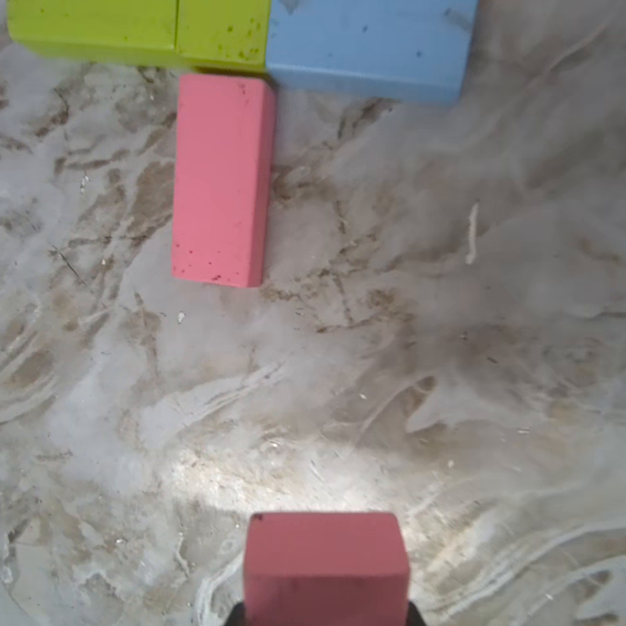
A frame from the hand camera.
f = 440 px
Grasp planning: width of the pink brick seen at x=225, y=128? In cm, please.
Around 3.1 cm.
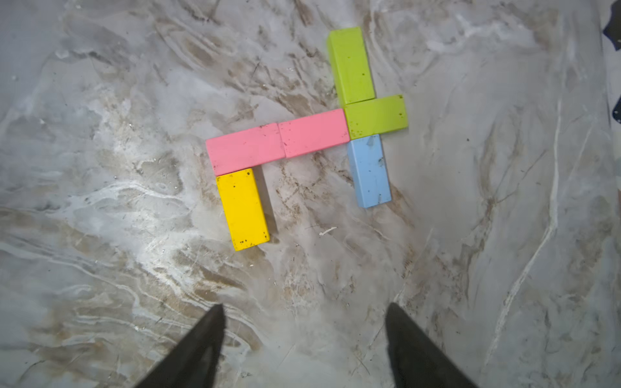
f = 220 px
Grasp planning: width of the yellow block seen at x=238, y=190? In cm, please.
Around 3.0 cm.
